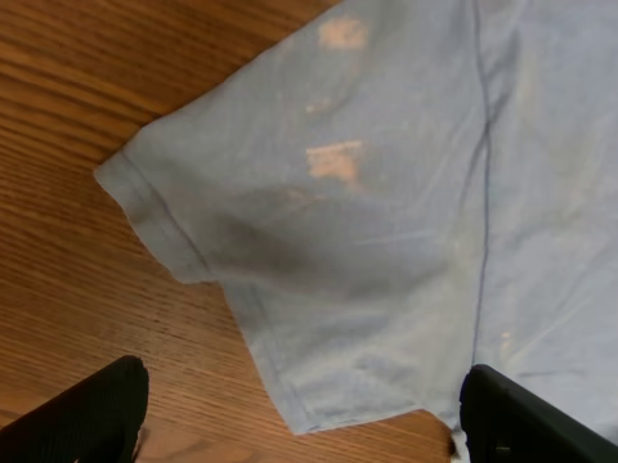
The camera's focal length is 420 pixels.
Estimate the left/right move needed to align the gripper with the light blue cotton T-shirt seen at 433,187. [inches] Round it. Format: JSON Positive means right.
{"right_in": 2}
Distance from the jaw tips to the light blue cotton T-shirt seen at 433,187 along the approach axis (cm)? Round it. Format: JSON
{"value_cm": 11}
